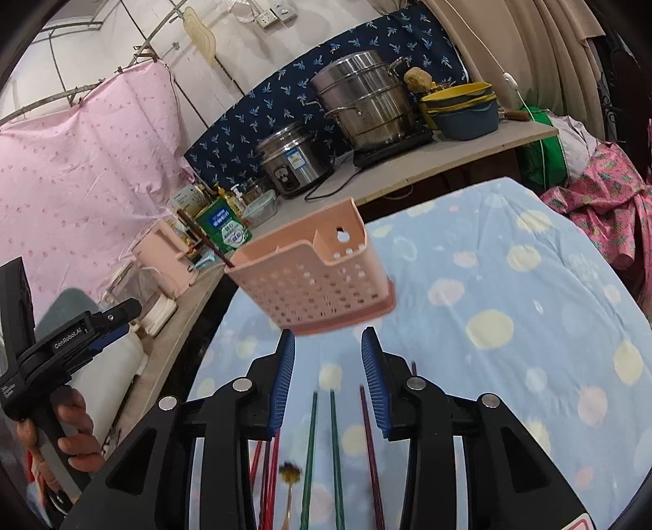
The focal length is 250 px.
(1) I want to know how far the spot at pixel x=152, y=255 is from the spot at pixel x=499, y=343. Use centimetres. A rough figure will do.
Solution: 90
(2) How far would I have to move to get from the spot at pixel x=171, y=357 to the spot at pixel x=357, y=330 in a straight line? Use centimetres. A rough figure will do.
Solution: 44
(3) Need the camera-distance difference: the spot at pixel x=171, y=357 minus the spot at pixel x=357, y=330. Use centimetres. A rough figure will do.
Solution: 14
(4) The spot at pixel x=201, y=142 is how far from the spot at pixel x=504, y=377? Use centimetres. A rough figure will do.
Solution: 148
